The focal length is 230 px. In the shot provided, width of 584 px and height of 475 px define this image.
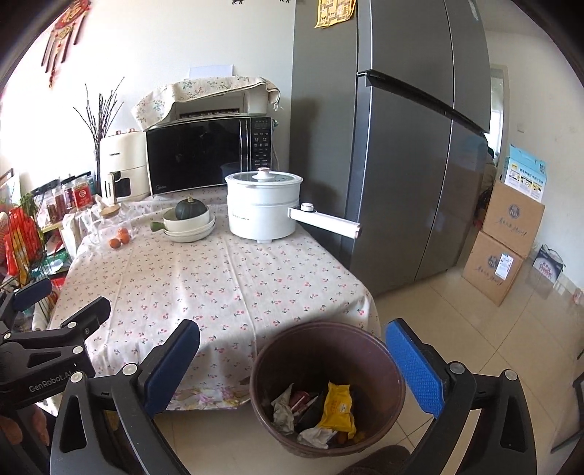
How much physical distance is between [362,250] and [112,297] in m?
0.723

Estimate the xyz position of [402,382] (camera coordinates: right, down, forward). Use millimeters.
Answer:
(183, 211, 304)

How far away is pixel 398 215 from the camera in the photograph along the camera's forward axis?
0.683 metres

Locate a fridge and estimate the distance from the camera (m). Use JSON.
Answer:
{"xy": [401, 164], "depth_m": 0.588}

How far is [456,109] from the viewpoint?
537 mm

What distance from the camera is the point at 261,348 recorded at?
0.388 meters

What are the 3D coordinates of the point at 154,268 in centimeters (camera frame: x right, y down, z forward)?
(-36.4, 2.9, 51.1)

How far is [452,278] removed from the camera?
1038 millimetres

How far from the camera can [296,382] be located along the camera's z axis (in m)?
0.492

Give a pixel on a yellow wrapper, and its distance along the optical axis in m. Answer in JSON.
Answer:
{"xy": [337, 407], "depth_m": 0.427}

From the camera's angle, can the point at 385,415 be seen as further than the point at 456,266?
No

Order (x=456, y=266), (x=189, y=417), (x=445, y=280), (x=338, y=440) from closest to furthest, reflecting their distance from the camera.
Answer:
(x=338, y=440)
(x=189, y=417)
(x=445, y=280)
(x=456, y=266)

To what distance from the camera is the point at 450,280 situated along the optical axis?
40.11 inches

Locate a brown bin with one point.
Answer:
[383,351]

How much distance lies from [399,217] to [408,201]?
0.208ft

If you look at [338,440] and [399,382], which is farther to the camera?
[338,440]

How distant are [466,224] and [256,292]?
45.55 inches

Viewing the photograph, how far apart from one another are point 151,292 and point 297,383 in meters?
0.412

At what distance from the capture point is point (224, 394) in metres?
0.388

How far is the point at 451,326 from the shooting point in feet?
2.458
